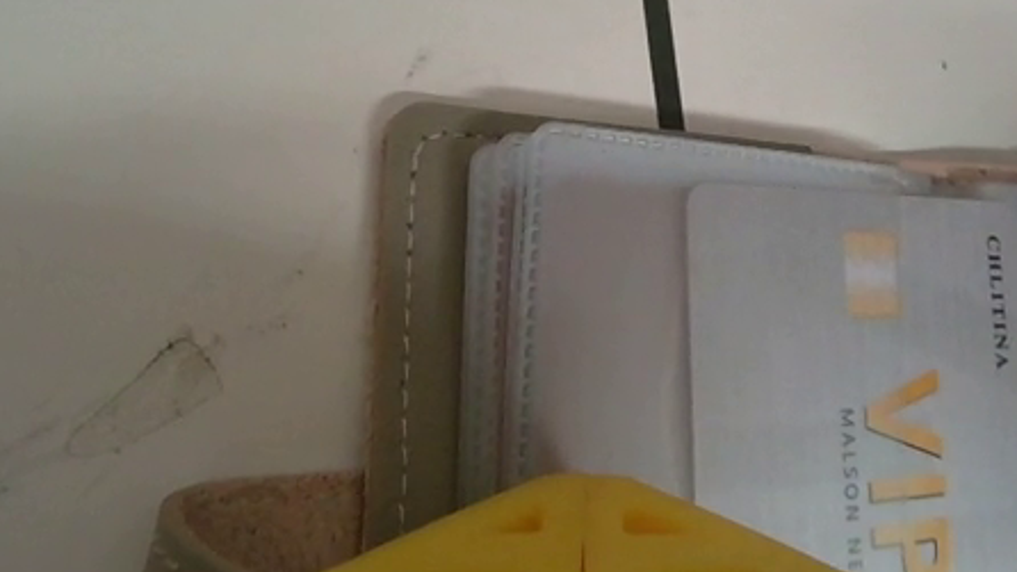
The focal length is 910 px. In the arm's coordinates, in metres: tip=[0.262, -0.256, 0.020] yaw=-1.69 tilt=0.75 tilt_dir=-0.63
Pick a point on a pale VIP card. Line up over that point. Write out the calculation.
Pale VIP card: at (865, 427)
Spot straight below the gripper: (536, 501)
Offset right in the image ≈ 0.038 m
Offset up in the image ≈ 0.008 m
Image right, in the arm's axes = (cos(yaw), sin(yaw)) = (cos(-1.69), sin(-1.69)) = (-0.119, -0.993)
Image up, in the arm's axes = (-sin(yaw), cos(yaw)) = (0.993, -0.119)
Move = offset right · image right + offset up · image up = 0.038 · (-0.119, -0.993) + 0.008 · (0.993, -0.119) = (0.003, -0.039) m
Goal = tip + move = (0.262, -0.256) + (0.003, -0.039) = (0.265, -0.295) m
Length of the move = √(0.003² + (-0.039)²) = 0.039 m
Lined up before moving (within 0.02 m)? 0.039 ≥ 0.02, so no
